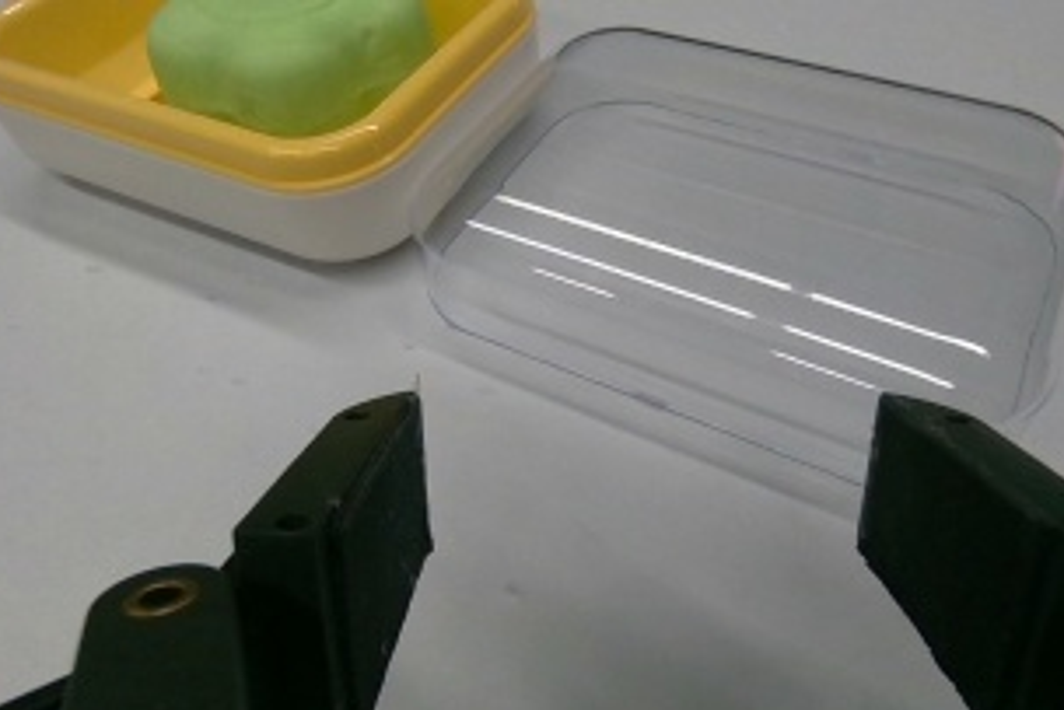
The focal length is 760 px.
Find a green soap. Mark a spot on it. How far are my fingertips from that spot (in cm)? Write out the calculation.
Where the fingertips would meet: at (640, 463), depth ~ 11.2 cm
Green soap: at (278, 64), depth ~ 16.1 cm
Forward = object depth - fingertip depth = 16.1 - 11.2 = 4.9 cm
Right of the fingertips ~ -7.3 cm
Down from the fingertips ~ -8.2 cm
Straight-line distance = sqrt(forward**2 + right**2 + down**2) = sqrt(4.9**2 + (-7.3)**2 + (-8.2)**2) = 12.0 cm
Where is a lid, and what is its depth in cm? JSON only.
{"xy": [757, 236], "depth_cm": 18.1}
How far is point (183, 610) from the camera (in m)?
0.063
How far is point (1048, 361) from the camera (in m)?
0.155
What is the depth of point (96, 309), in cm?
18.2
